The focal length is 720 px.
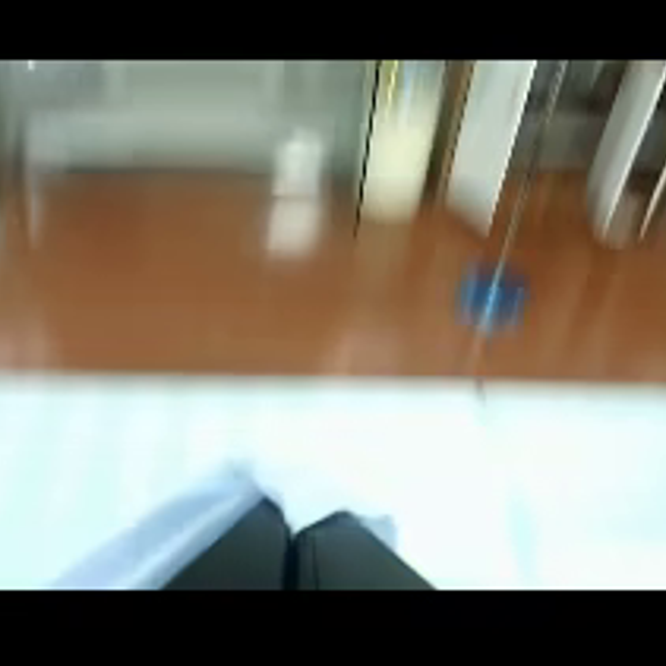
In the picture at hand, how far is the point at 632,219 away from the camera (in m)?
1.369

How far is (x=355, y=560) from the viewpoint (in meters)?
0.143

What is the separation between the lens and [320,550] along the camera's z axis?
0.155 m

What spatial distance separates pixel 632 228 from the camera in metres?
1.385

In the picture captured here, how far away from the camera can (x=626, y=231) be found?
1.387 meters
